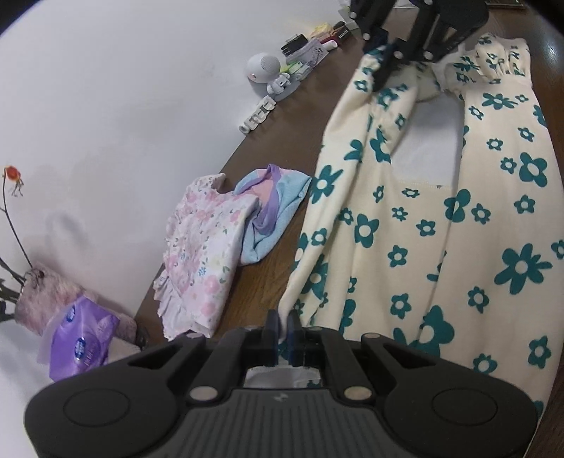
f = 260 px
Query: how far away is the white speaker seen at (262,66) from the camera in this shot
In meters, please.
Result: approx. 0.493 meters
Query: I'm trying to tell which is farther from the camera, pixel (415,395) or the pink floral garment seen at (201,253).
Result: the pink floral garment seen at (201,253)
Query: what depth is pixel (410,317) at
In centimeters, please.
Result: approx. 13.8 centimeters
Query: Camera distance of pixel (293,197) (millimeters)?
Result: approx. 281 millimeters
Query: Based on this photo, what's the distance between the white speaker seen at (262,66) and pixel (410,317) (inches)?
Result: approx. 23.8 inches
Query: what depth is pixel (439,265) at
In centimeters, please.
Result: approx. 14.0 centimeters
